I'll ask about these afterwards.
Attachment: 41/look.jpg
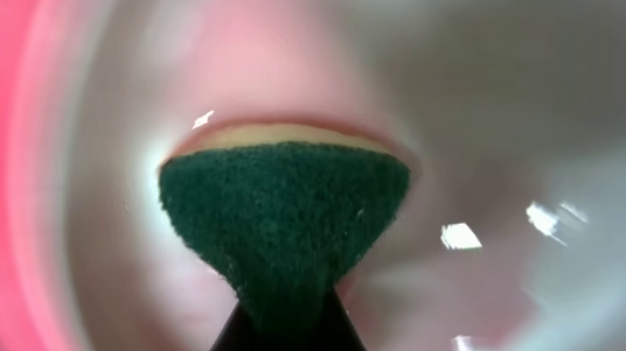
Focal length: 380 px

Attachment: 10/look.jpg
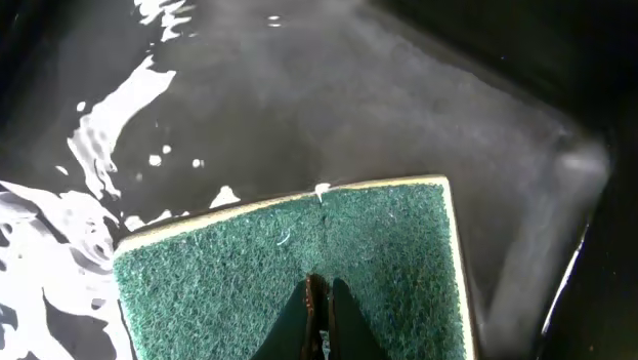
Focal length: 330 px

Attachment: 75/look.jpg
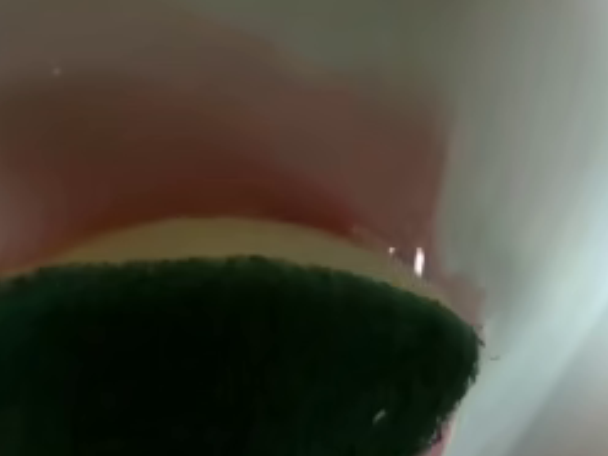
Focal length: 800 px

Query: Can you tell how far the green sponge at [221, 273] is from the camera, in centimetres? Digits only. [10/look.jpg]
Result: 11.0
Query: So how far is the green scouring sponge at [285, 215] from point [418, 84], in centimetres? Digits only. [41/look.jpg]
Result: 3.8
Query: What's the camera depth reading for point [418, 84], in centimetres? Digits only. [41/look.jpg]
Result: 7.8
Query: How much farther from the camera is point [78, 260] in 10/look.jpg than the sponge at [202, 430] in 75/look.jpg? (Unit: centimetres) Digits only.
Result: 3.6
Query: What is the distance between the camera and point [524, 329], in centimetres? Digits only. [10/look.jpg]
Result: 11.0
